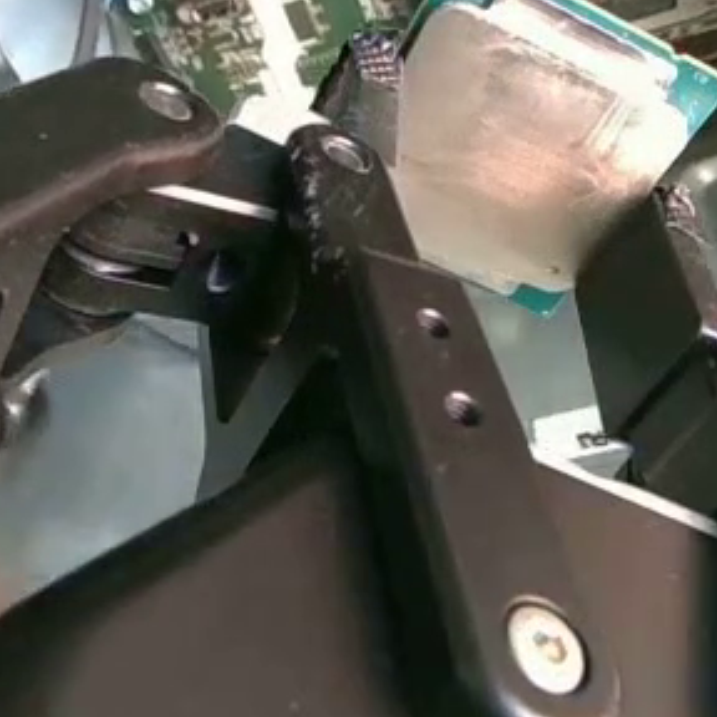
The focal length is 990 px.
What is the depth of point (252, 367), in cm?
10.6
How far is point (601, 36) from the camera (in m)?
0.139
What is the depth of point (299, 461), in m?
0.076
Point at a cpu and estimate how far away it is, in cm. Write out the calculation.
Pixel: (524, 143)
Edge pixels: (402, 74), (636, 197)
Apparent size = √((636 − 402)² + (197 − 74)²) = 264 px
Real size ≈ 4.0 cm
Distance from the camera = focal length × real size / apparent size = 990 × 4.0 / 264 = 15.0 cm
